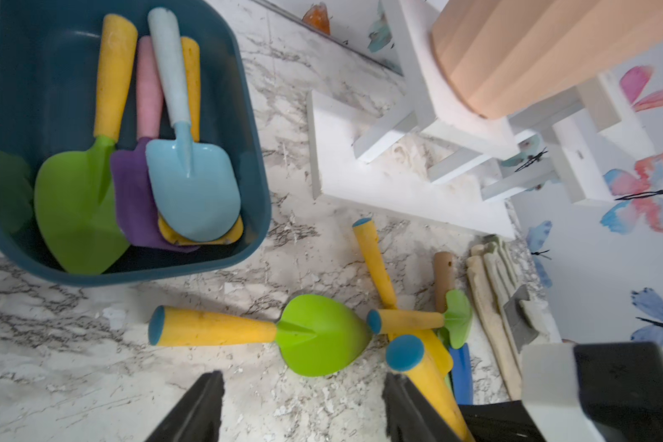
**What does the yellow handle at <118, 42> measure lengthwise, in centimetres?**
around 9.8 centimeters

